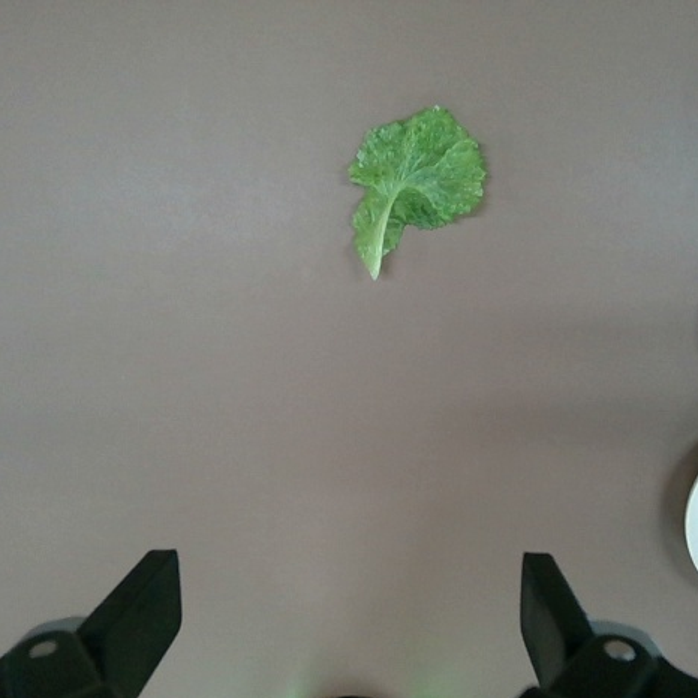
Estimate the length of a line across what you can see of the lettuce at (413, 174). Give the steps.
True span ≈ 13.9 cm
Opposite edges: (352, 218), (470, 135)
Apparent span = √((470 - 352)² + (218 - 135)²) = 144 px
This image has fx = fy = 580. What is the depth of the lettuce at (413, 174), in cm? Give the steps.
Distance = focal length × true span / apparent span = 580 × 13.9 / 144 = 56.0 cm
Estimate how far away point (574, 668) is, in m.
0.100
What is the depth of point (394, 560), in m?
0.663
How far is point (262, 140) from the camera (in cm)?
57.6
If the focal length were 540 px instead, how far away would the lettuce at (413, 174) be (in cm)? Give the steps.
Distance = focal length × true span / apparent span = 540 × 13.9 / 144 = 52.1 cm
